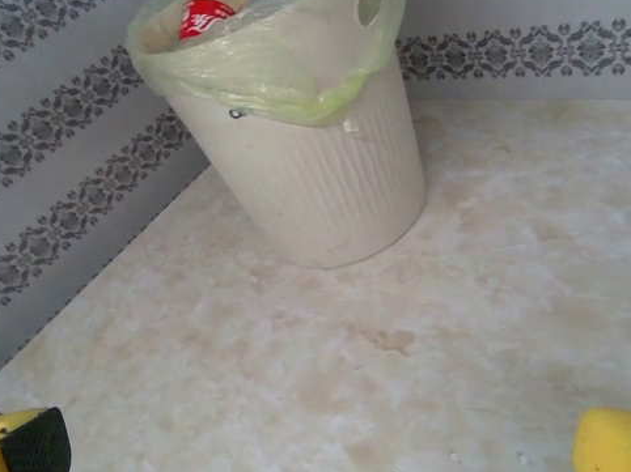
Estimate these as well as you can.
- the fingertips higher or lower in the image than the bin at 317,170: Lower.
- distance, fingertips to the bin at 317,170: 16.9 in.
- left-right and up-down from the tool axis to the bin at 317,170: 0.1 in right, 3.5 in down.
